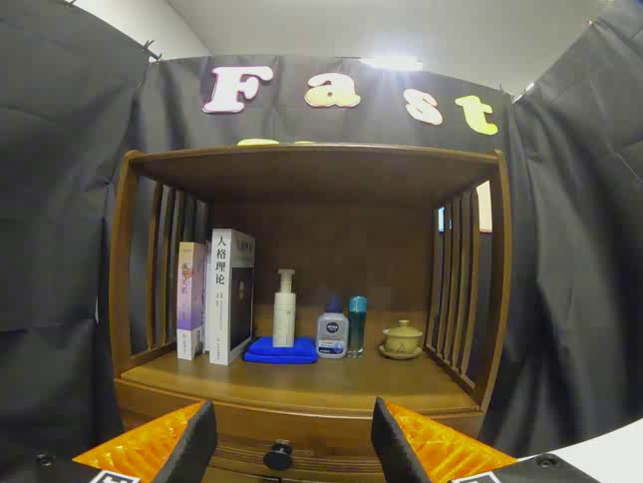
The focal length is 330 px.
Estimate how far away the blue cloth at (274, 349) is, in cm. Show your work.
Real size ~ 12.5 cm
Edge pixels: (247, 349), (315, 351)
Apparent size = sqrt((315 - 247)**2 + (351 - 349)**2) = 68 px
Depth = focal length * real size / apparent size = 330 * 12.5 / 68 = 60.7 cm
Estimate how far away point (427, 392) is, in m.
0.435
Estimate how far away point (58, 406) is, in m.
0.720
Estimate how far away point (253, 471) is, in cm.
38.7
